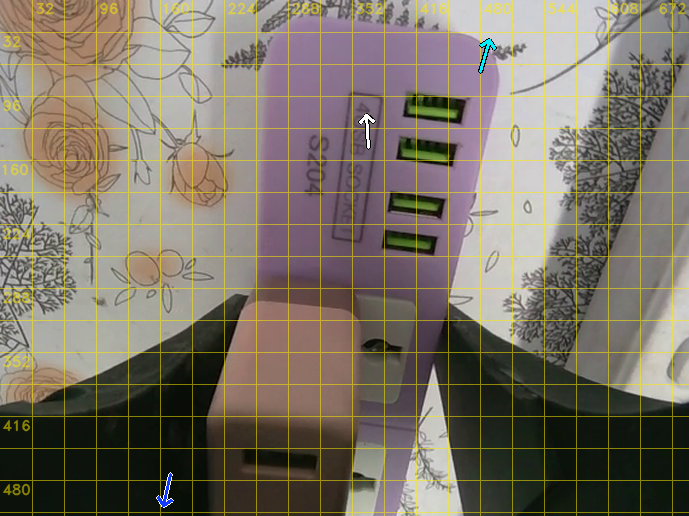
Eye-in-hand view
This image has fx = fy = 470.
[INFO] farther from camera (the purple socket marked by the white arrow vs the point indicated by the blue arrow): the purple socket marked by the white arrow
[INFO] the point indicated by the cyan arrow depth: 0.120m
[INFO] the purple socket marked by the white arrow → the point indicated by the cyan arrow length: 0.046m
